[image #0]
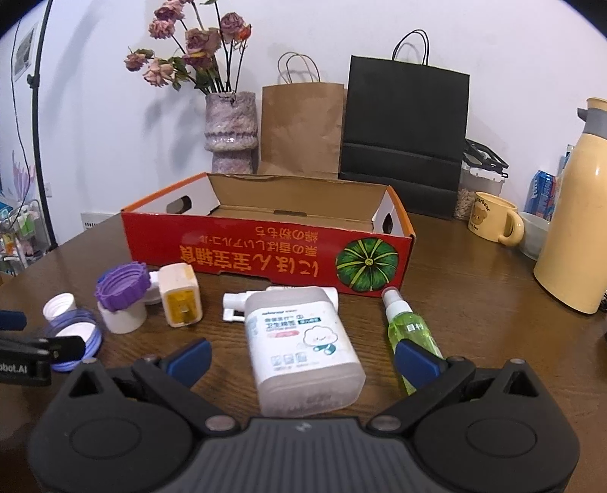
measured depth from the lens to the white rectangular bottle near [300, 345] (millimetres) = 167
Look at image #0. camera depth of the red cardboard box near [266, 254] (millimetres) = 283
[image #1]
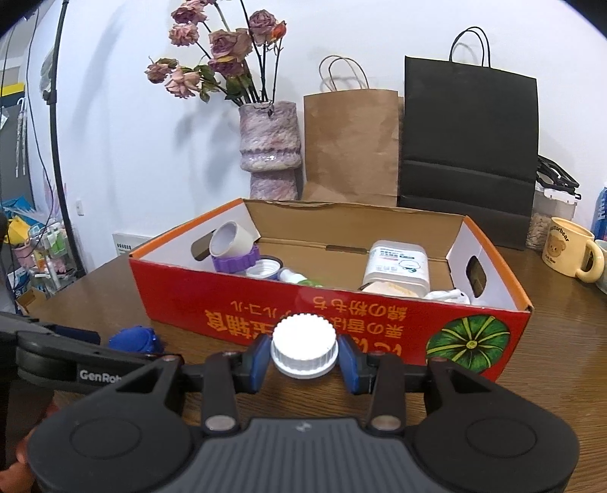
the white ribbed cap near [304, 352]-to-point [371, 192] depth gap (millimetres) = 396
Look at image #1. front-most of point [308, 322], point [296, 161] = point [308, 322]
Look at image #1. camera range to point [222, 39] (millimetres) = 359
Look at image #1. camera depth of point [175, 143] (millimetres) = 769
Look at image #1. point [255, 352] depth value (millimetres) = 110
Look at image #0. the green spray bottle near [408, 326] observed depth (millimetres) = 204
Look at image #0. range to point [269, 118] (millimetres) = 627
